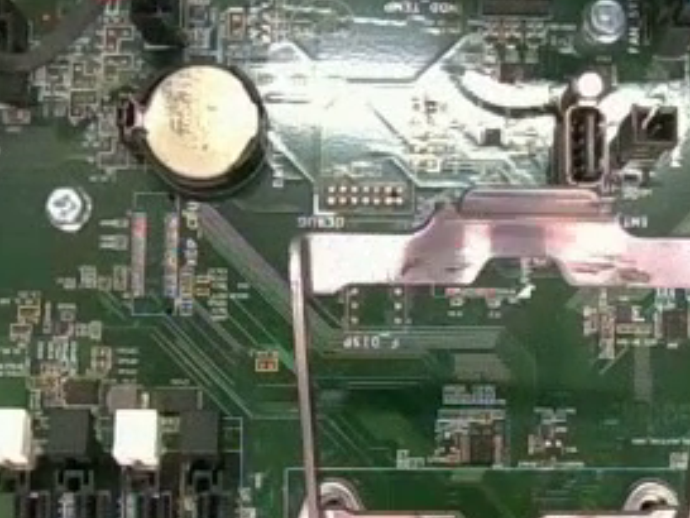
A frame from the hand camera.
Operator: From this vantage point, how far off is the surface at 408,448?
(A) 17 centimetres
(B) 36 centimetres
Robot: A
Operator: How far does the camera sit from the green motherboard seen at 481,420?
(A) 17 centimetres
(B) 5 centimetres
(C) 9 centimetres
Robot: A
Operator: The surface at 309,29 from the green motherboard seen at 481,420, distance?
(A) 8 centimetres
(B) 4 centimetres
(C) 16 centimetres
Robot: A
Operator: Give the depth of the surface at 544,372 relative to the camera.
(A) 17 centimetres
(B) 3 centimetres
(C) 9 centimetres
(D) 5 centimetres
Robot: A
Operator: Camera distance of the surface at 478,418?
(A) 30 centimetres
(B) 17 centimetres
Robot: B
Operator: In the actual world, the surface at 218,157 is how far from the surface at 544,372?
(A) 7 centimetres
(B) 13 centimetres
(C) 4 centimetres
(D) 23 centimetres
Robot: A
